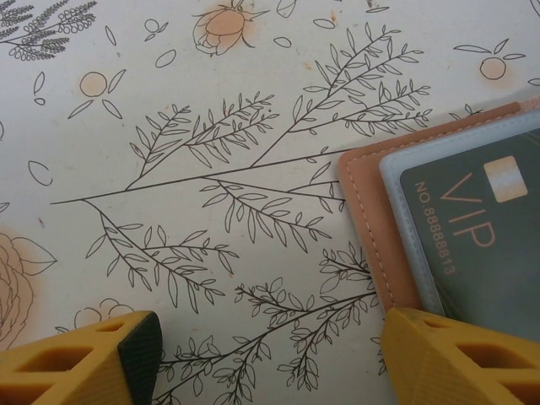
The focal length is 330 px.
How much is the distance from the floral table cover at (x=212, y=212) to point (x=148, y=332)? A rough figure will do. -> 4 centimeters
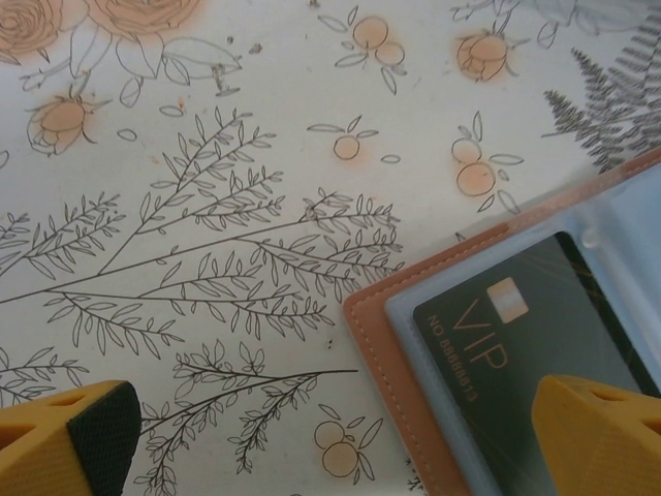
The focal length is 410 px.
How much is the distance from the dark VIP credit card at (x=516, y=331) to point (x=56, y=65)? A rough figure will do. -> 16 centimeters
